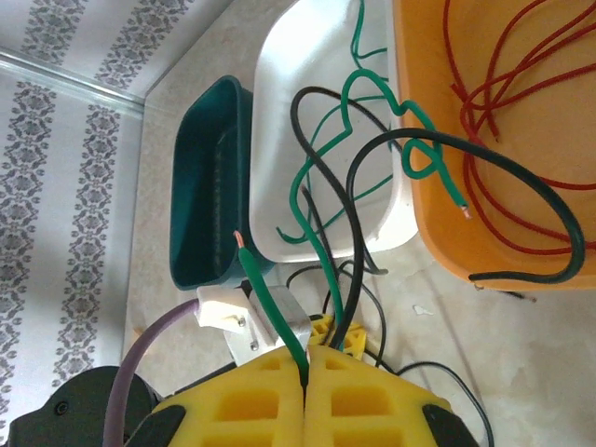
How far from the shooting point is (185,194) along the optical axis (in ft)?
1.630

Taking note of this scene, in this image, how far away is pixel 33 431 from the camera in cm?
17.4

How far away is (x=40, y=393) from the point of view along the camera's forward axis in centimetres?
68.7

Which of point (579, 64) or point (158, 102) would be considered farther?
point (158, 102)

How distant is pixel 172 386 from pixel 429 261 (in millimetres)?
456

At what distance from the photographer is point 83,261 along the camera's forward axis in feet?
2.544

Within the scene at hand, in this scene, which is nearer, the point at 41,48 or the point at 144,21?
the point at 144,21

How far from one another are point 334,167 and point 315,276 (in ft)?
0.358

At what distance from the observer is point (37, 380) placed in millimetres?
689

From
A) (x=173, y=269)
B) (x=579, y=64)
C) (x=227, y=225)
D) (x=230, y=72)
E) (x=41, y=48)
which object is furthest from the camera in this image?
(x=41, y=48)

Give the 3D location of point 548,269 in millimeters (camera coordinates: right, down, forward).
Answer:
(144, 24, 208)

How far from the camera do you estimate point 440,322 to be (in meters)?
0.264

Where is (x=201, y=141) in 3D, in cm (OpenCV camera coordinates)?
(-13.7, -12.3, 51.9)

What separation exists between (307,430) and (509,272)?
15.7 centimetres

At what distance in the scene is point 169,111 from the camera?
729mm

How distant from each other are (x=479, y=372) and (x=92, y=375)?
0.765 feet

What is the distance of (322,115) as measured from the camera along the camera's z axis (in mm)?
383
